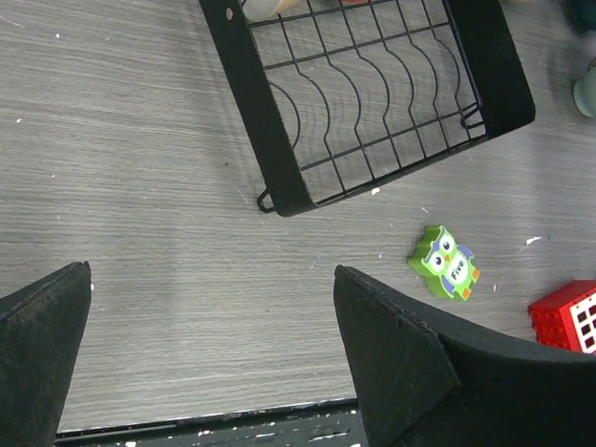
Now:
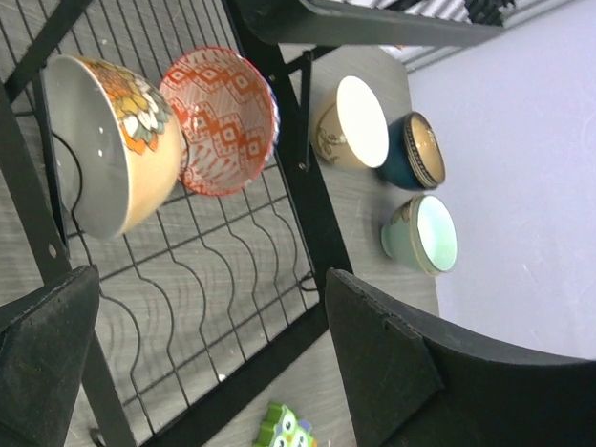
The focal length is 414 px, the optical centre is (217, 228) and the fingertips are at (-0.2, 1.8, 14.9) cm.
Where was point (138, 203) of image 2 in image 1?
out of view
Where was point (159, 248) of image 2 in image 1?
[317, 51]
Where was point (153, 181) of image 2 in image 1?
out of view
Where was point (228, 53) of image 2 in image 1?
out of view
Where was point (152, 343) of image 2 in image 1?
[310, 143]
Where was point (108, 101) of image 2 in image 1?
out of view
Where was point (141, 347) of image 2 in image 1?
[300, 144]
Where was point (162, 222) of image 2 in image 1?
[318, 24]
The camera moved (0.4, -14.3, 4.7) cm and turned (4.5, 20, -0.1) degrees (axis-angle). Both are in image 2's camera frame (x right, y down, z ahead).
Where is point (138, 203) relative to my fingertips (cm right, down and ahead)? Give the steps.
In image 1: out of view, so can't triangulate
Depth ~ 23.7 cm
Right of the camera = (x - centre x) * depth / focal length = (138 - 217) * 23.7 / 414 = -4.5 cm
Down from the camera = (y - centre y) * depth / focal length = (203 - 228) * 23.7 / 414 = -1.4 cm
Offset = (right, down, depth) - fingertips = (-4.5, -1.4, 23.7) - (-0.2, 1.8, 14.9) = (-4.3, -3.2, 8.8) cm
Between the fingers? no
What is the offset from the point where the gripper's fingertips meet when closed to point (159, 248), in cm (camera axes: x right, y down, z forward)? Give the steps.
In image 1: (317, 51)
Lens distortion: small
Corrected for the turn = (317, 51) rotated by (-4.5, -20, 0.1) degrees = (170, 92)
Shift in y = 92 - 248 = -156 px
Pixels from centre = 92 - 228 = -136 px
Depth = (focal length * move down - pixels from centre * move ahead) / shift = (414 * (-14.3) - (-136) * 4.7) / (-156) = (-5920.2 - (-639.2)) / (-156) = -5281 / (-156) = 33.9 cm
Right of the camera = (x - centre x) * depth / focal length = (159 - 217) * 33.9 / 414 = -4.7 cm
Down from the camera = (y - centre y) * depth / focal length = (248 - 228) * 33.9 / 414 = 1.6 cm
Offset = (right, down, depth) - fingertips = (-4.7, 1.6, 33.9) - (-0.2, 1.8, 14.9) = (-4.5, -0.2, 19.0) cm
Between the fingers? no
